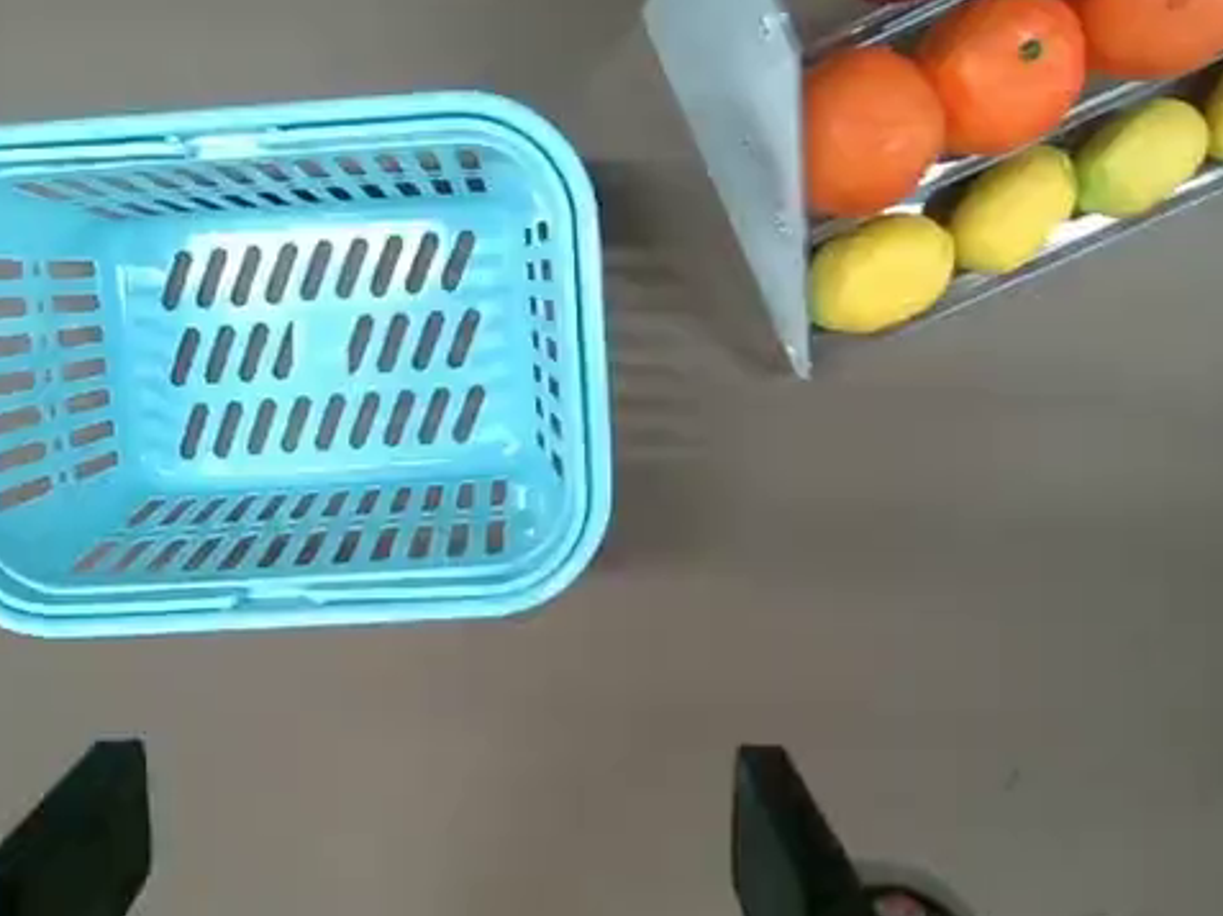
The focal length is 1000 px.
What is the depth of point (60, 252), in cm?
55.3
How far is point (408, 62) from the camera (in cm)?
58.9
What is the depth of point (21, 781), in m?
0.671
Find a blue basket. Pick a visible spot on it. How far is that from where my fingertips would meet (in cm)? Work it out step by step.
Where the fingertips would meet: at (446, 760), depth ≈ 15.6 cm
Blue basket: at (247, 365), depth ≈ 62.2 cm
Ahead = object depth - fingertip depth = 62.2 - 15.6 = 46.6 cm
Right of the fingertips ≈ -14.9 cm
Down from the fingertips ≈ -9.6 cm
Distance = sqrt(ahead^2 + right^2 + down^2) = sqrt(46.6^2 + (-14.9)^2 + (-9.6)^2) = 49.9 cm
